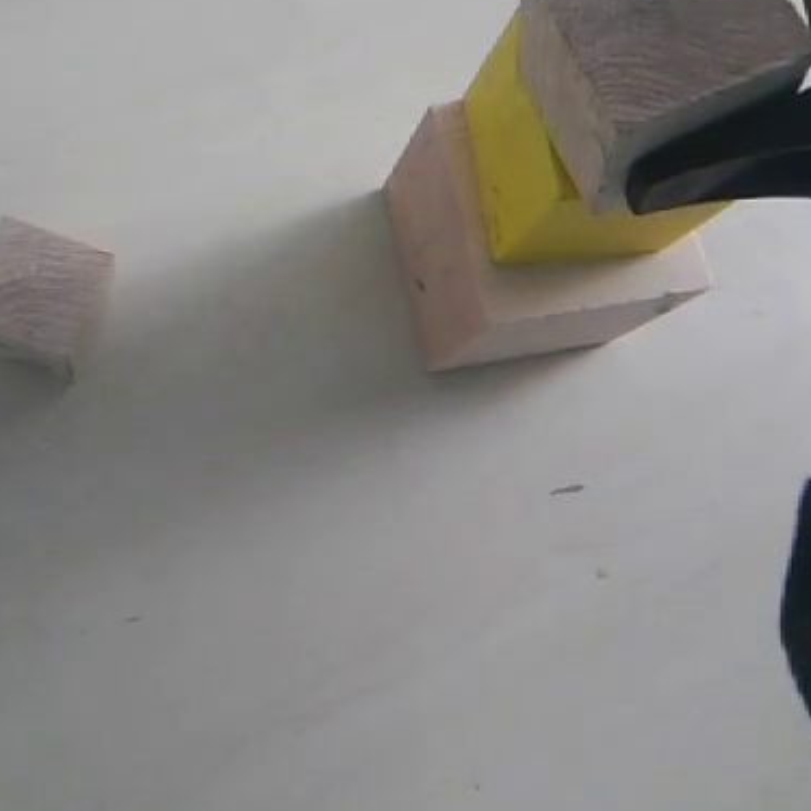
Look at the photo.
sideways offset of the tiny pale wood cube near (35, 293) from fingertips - Left by 110 millimeters.
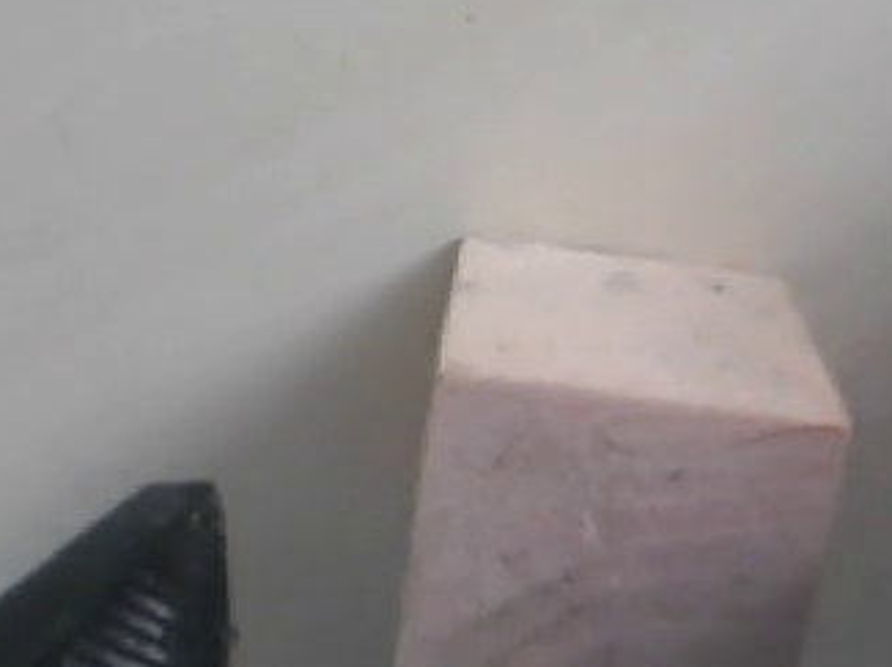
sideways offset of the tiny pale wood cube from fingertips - Right by 2 millimeters.
